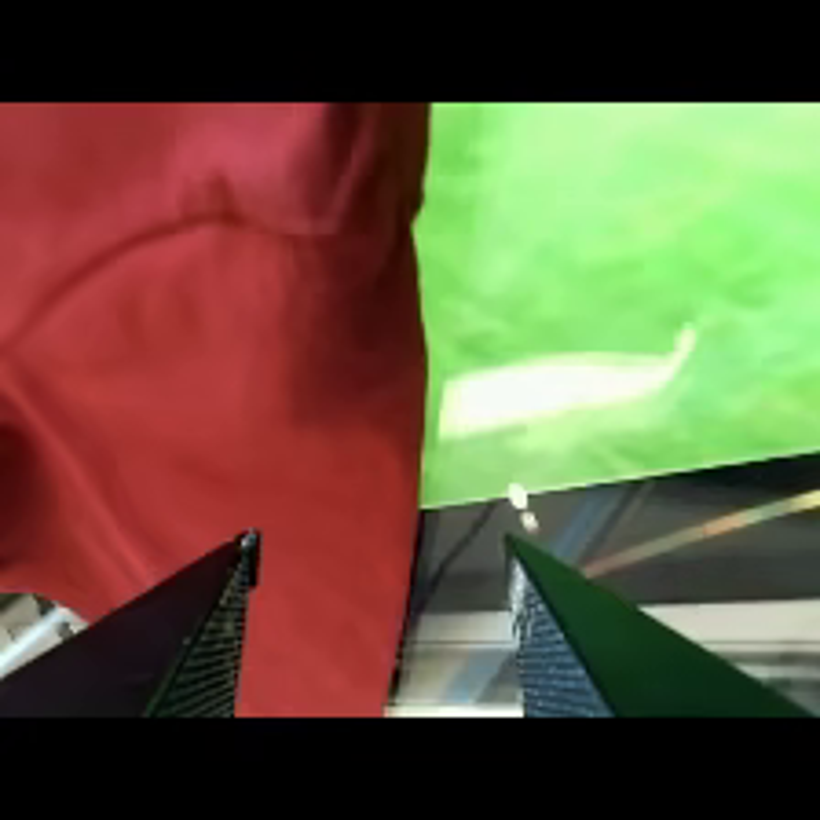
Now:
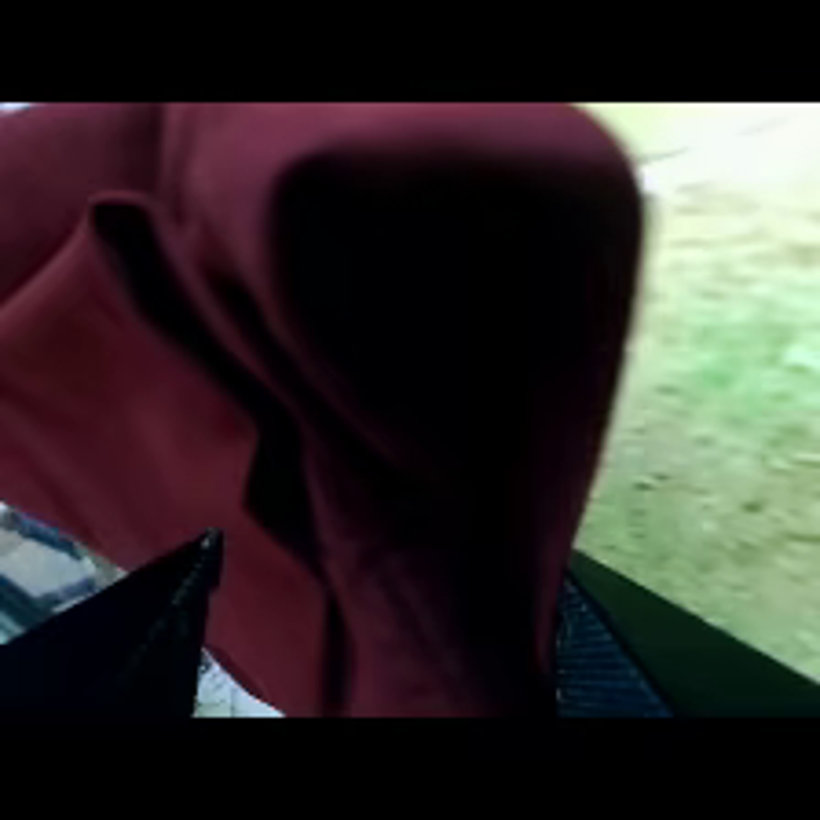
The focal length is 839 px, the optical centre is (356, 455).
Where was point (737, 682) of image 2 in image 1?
on the gripper
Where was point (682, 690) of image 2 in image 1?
on the gripper
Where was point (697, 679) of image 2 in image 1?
on the gripper
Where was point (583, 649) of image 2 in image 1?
on the gripper
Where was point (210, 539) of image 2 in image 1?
on the gripper
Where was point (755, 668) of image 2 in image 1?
on the gripper
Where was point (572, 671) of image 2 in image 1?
on the gripper
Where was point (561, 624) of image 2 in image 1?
on the gripper
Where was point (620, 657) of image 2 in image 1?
on the gripper
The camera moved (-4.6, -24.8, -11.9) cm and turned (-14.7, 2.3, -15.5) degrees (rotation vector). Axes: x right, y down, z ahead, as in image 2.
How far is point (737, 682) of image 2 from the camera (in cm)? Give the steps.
Same point in image 1: it moves with the camera, so can't triangulate
Depth ≈ 10.7 cm
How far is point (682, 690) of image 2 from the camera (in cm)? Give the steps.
Same point in image 1: it moves with the camera, so can't triangulate
Depth ≈ 10.8 cm
